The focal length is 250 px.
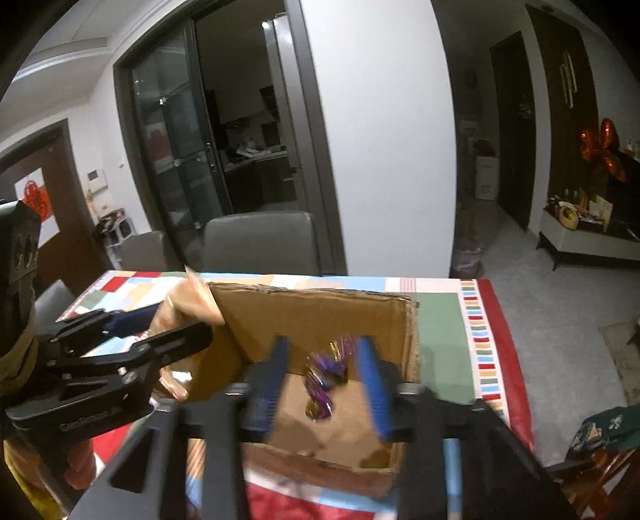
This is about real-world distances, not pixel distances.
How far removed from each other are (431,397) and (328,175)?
119.1 cm

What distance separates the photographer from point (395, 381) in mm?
84

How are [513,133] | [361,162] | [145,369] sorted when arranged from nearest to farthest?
[145,369], [361,162], [513,133]

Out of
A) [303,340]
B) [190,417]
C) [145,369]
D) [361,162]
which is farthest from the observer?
[361,162]

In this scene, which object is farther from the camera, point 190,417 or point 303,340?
point 303,340

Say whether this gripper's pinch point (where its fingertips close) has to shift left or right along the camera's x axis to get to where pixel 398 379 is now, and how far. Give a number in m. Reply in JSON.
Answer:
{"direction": "right", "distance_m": 0.027}

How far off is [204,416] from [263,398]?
2.1 centimetres

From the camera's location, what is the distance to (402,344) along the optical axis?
224mm

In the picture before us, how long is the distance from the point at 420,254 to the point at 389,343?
44.72 inches

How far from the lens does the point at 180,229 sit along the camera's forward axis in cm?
173.6

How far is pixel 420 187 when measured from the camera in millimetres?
1047

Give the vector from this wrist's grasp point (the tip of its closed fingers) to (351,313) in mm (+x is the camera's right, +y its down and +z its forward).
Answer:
(24, -3, 92)

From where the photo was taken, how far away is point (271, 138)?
10.732 feet

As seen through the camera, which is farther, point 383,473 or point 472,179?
point 472,179

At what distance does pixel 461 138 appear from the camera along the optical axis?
2.502m

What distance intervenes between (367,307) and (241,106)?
3799 millimetres

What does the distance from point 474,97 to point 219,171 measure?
10.198ft

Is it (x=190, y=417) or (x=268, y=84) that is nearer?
(x=190, y=417)

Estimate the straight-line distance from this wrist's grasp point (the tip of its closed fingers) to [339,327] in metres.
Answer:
0.109

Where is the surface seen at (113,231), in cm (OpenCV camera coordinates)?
(-181.0, -38.5, 152.4)

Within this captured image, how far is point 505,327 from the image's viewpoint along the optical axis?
30.7 centimetres

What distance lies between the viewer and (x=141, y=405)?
6.8 centimetres

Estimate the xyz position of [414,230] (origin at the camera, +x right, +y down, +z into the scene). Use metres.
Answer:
(0.463, -0.232, 1.186)

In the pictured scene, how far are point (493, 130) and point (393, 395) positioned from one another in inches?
135.51

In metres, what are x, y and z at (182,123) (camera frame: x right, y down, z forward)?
(-0.929, -1.003, 1.193)

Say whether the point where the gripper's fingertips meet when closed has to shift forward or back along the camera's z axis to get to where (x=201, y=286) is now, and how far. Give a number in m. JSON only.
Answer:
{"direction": "forward", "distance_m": 0.046}

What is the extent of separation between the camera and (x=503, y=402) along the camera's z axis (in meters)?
0.215
